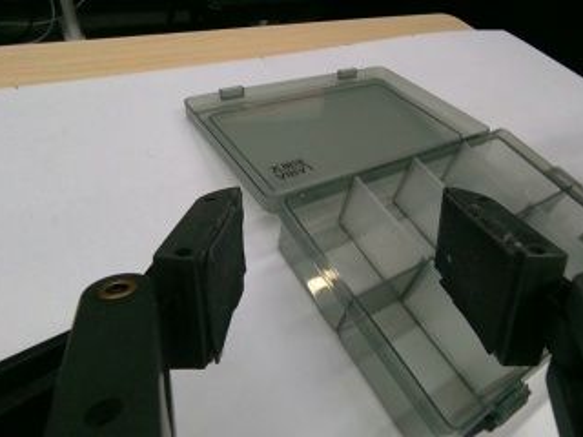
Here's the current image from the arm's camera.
<question>Does pixel <529, 283> sit beyond the 3.3 cm mark from the camera? Return JSON.</question>
<answer>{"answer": true}</answer>
<question>whats closer to the camera pixel <17, 365> or pixel <19, 159>
Return JSON.</question>
<answer>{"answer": "pixel <17, 365>"}</answer>
<question>What's the depth of pixel <558, 195> in this frame (centimeters)? Roughly is fine. Return JSON.</question>
<answer>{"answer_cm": 25}</answer>
<question>i need the depth for pixel <305, 35>
Report lengths in centimeters. Roughly is fine. Return JSON.</question>
<answer>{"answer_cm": 48}</answer>
<question>Relative to the camera, is pixel <574, 182> nearer than pixel <310, 377>? Return JSON.</question>
<answer>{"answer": false}</answer>
<question>Estimate the true distance between pixel <305, 35> and pixel <529, 283>. Report lengths in centimeters. Roughly is fine. Return JSON.</question>
<answer>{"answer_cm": 47}</answer>
<question>Checking: how far is pixel <19, 159> from pixel <574, 182> (centimeters)? Roughly is fine. Return JSON.</question>
<answer>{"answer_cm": 37}</answer>
<question>Could you tell me how far apart pixel <558, 195> and pixel <310, 377> really are (centimeters)? Roughly is fine. Return JSON.</question>
<answer>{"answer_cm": 20}</answer>
